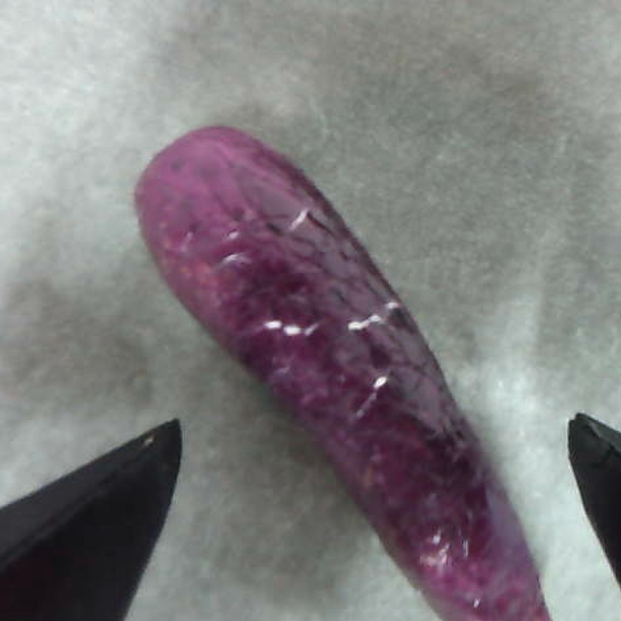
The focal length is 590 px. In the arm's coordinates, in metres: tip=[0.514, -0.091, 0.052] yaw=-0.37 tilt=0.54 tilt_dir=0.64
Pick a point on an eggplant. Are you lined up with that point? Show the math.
Eggplant: pixel (330, 368)
Going straight down, the gripper lands at: (377, 436)
Gap right in the image ≈ -0.012 m
Gap up in the image ≈ 0.016 m
Image right, in the arm's axes = (cos(yaw), sin(yaw)) = (cos(-0.37), sin(-0.37)) = (0.932, -0.362)
Image up, in the arm's axes = (-sin(yaw), cos(yaw)) = (0.362, 0.932)
Move = gap right × image right + gap up × image up = -0.012 × (0.932, -0.362) + 0.016 × (0.362, 0.932) = (-0.005, 0.019) m
Target = tip + move = (0.514, -0.091) + (-0.005, 0.019) = (0.509, -0.072) m
Distance to move = √((-0.005)² + 0.019²) = 0.01965 m
Lined up (within 0.02 m)? 0.01965 < 0.02, so yes
